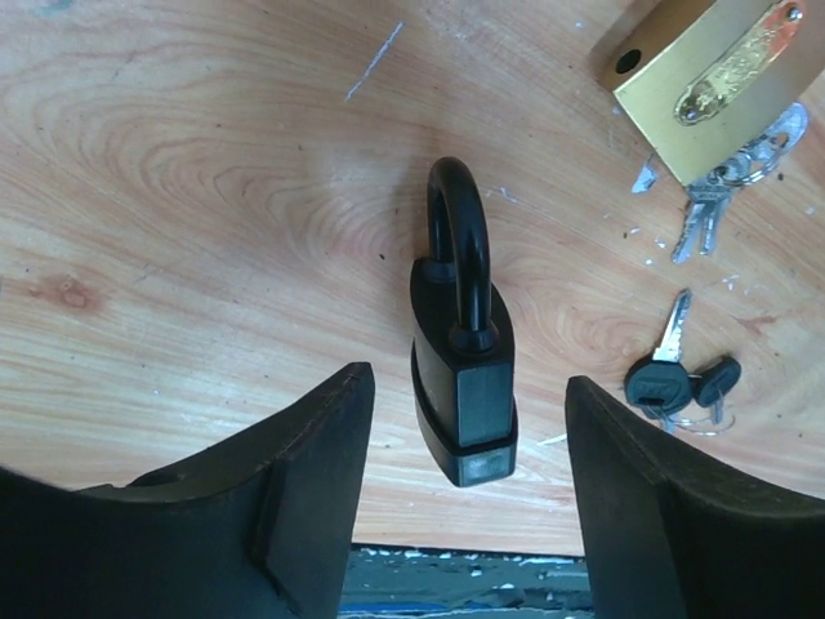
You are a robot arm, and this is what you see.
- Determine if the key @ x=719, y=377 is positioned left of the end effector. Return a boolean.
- False
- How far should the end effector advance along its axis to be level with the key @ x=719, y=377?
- 6.5 cm.
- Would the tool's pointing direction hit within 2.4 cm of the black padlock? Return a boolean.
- True
